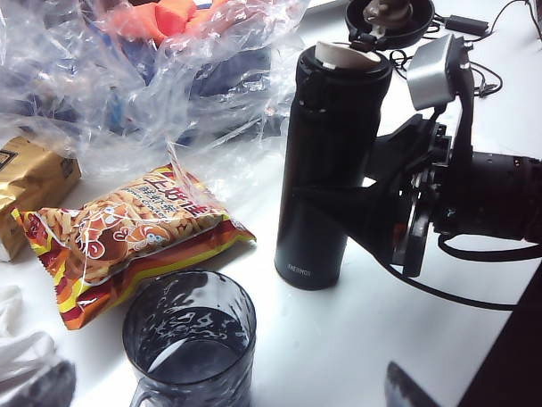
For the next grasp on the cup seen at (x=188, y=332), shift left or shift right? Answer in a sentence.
Relative to my fingers, the cup seen at (x=188, y=332) is on my left.
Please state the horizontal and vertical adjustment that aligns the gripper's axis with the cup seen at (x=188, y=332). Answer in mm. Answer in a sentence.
The sideways and vertical offset from the gripper's axis to the cup seen at (x=188, y=332) is 47 millimetres left and 136 millimetres down.
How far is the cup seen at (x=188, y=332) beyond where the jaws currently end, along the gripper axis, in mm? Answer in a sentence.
The approach-axis offset between the TCP and the cup seen at (x=188, y=332) is 150 millimetres.
